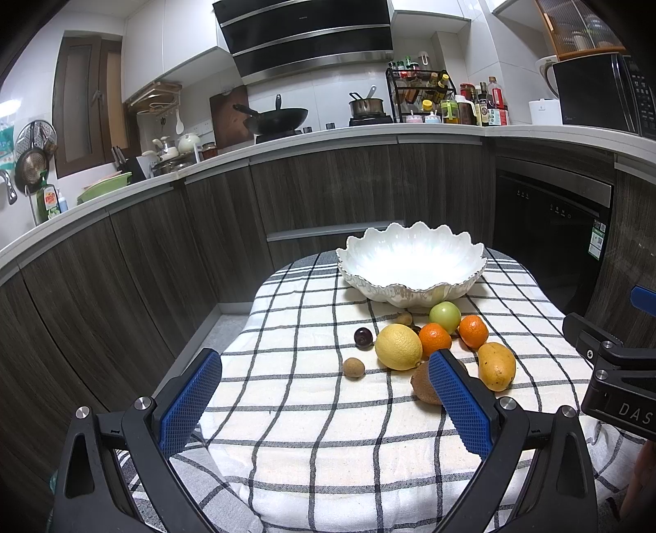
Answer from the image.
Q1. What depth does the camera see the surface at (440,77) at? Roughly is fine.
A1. 87cm

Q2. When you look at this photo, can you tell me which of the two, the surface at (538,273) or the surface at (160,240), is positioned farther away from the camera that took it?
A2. the surface at (160,240)

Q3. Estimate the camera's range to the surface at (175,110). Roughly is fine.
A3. 117cm

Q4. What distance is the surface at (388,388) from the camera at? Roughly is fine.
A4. 27cm

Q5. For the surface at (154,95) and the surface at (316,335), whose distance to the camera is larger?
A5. the surface at (154,95)

